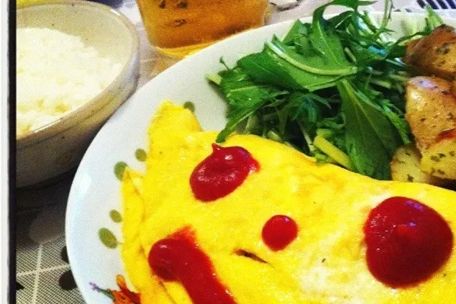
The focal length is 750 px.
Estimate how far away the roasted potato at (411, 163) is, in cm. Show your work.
Edges: (392, 179), (439, 179)
Physical size: about 2.2 cm
Size in the image = 439 - 392 = 47 px
Depth = focal length * physical size / size in the image = 750 * 2.2 / 47 = 35.1 cm
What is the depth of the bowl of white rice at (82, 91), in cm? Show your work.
Edges: (60, 0), (60, 175)
Physical size: about 9.4 cm
Size in the image = 175 - 0 = 175 px
Depth = focal length * physical size / size in the image = 750 * 9.4 / 175 = 40.3 cm
